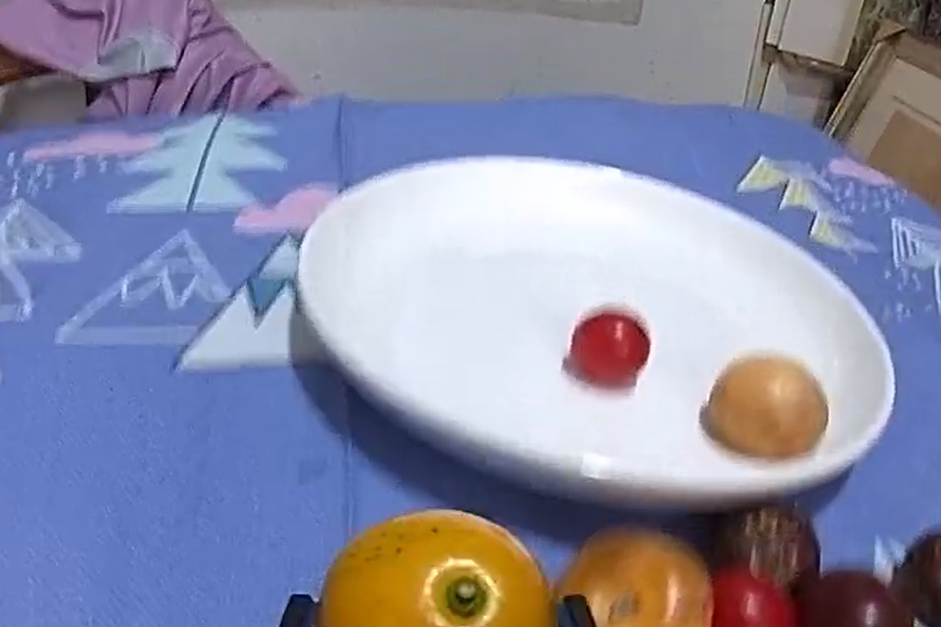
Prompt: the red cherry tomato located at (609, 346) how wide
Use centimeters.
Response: 3.0 centimeters or so.

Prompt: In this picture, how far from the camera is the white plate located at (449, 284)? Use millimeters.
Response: I'd estimate 350 millimeters.

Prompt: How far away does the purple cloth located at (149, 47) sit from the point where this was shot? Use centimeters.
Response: The depth is 88.7 centimeters.

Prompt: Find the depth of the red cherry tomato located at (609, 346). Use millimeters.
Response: 287 millimeters.

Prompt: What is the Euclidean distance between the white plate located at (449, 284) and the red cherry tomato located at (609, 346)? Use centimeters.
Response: 9.3 centimeters or so.

